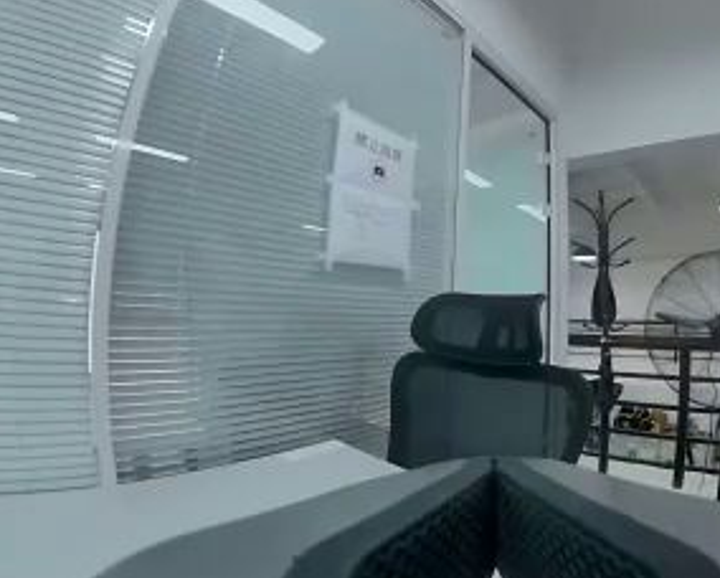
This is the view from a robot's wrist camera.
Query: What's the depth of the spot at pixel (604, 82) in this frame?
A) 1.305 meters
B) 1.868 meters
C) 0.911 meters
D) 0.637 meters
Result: B
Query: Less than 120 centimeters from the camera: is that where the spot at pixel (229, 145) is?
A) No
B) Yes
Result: B
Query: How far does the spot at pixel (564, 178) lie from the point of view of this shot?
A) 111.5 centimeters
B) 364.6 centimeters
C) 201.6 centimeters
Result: C
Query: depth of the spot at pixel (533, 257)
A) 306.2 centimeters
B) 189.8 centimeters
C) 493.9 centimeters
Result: B
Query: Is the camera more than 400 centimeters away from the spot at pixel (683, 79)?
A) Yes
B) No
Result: B
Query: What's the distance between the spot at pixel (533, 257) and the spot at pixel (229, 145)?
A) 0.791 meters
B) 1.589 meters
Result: B
